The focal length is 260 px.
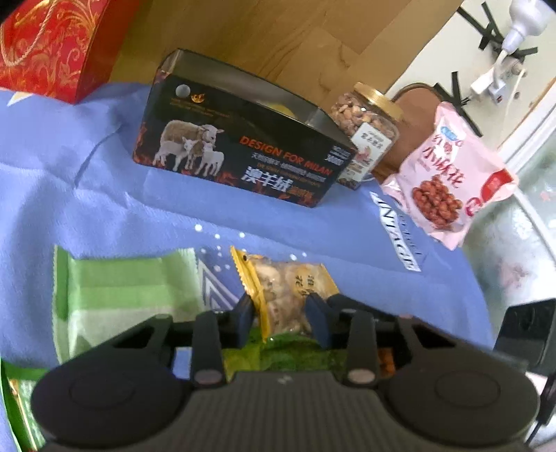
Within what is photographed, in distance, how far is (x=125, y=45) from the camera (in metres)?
0.236

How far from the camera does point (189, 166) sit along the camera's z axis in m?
0.210

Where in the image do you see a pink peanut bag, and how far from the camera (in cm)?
(448, 173), 41.2 cm

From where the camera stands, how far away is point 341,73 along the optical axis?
0.354 metres

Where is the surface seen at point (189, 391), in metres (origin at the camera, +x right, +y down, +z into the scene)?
(-0.024, 0.039, 0.054)

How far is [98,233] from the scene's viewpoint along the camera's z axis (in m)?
0.132

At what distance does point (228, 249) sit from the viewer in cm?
18.7

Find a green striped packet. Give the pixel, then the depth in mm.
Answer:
(115,295), 104 mm

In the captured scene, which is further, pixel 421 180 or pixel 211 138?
pixel 421 180

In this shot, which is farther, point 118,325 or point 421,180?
point 421,180

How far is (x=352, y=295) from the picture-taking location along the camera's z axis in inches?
9.02

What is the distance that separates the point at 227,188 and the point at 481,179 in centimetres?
47.6

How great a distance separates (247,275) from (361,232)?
0.218m

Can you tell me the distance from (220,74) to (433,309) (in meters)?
0.402

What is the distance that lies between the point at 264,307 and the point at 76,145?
0.661ft

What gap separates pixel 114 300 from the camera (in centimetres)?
10.3

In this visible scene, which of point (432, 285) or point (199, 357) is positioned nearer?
point (199, 357)

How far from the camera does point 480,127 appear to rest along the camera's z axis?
0.458 meters

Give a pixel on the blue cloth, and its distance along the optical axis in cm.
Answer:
[87, 194], 14.1 cm

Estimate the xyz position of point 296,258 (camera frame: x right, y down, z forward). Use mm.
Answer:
(10, 17, 221)

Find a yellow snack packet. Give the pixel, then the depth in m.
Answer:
(288, 288), 0.153 m

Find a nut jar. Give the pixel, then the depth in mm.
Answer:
(365, 129), 334 mm

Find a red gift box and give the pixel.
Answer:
[48,45]
